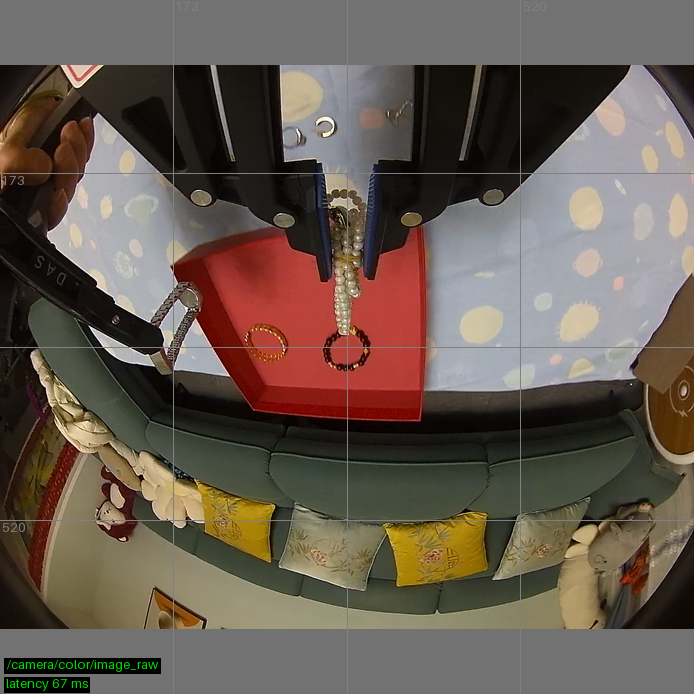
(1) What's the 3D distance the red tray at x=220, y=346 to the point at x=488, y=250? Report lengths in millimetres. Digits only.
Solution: 312
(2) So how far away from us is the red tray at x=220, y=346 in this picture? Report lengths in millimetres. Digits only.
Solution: 306
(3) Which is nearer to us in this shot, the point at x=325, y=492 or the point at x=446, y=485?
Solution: point at x=446, y=485
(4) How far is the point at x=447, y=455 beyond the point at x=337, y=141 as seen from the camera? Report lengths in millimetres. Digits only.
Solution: 523
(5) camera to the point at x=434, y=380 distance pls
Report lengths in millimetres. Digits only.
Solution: 333
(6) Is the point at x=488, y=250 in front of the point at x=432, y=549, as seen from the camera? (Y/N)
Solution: Y
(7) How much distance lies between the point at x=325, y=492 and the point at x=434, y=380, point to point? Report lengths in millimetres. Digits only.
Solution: 655
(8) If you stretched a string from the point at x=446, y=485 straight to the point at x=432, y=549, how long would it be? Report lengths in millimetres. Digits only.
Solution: 419
